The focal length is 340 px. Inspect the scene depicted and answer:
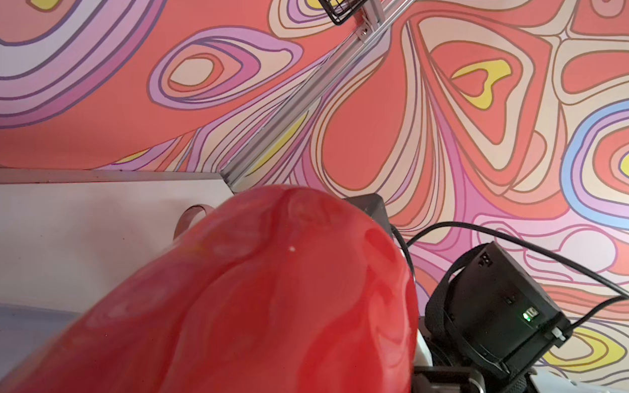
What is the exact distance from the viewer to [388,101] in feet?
2.27

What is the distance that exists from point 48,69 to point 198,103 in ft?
0.68

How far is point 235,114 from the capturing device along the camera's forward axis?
67.0cm

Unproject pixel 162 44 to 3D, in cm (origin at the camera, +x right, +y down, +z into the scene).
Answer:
(-18.3, -17.6, 45.5)

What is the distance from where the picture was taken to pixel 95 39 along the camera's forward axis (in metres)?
0.40

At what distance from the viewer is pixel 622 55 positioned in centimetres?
53.2

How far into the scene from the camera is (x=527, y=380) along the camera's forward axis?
244mm

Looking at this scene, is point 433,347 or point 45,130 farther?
point 45,130

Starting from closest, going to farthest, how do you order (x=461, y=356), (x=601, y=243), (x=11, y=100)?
(x=461, y=356), (x=11, y=100), (x=601, y=243)

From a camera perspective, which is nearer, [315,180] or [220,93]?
[220,93]

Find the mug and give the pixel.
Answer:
(215, 353)

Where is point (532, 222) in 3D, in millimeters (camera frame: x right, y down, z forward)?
(423, 47, 595)

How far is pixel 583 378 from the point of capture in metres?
0.58

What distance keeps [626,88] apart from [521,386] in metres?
0.60

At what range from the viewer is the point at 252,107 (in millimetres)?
686

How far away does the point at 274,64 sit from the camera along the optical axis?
0.62 m

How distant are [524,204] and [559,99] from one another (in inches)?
7.54

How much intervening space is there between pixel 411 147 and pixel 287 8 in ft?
1.08
